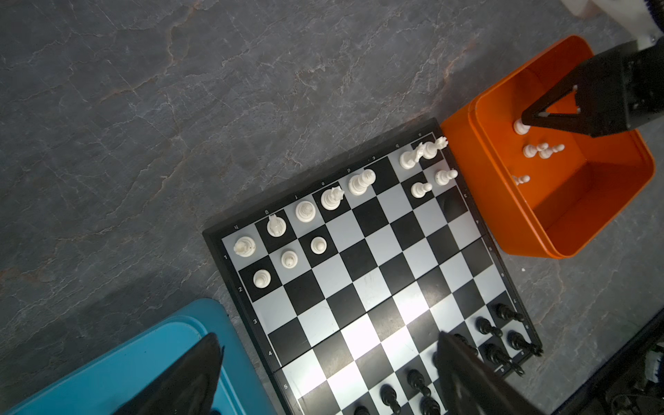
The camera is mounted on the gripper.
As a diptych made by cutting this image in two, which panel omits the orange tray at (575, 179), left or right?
left
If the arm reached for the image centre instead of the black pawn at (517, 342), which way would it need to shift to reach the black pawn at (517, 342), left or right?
right
